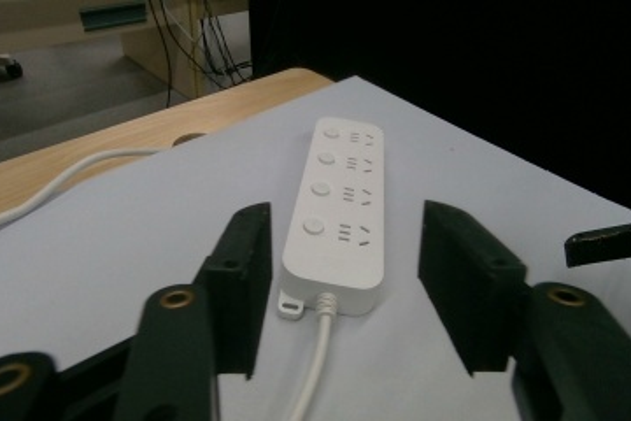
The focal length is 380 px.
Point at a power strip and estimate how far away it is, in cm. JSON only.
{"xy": [335, 211], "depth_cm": 28.2}
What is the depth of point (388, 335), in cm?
24.8
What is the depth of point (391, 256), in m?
0.297
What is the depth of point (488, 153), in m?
0.423
